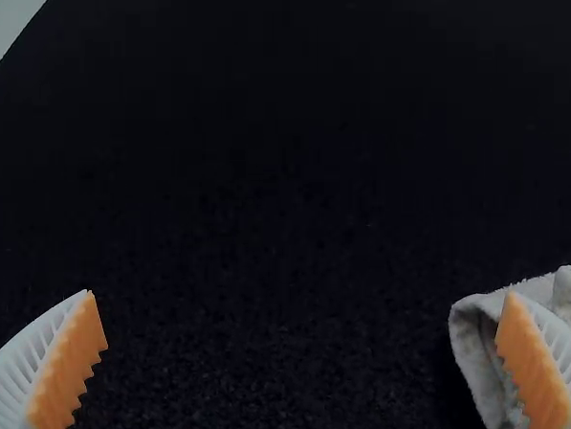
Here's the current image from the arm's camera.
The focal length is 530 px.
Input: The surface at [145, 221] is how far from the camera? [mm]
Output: It's about 237 millimeters away.
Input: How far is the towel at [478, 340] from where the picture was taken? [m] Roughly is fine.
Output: Maybe 0.19 meters.
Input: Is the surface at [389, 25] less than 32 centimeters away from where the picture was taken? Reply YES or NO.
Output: NO
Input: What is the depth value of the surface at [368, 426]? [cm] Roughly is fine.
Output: It's 17 centimeters away.
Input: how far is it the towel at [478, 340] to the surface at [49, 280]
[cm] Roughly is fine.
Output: Roughly 18 centimeters.
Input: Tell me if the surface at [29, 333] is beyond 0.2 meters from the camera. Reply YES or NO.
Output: NO
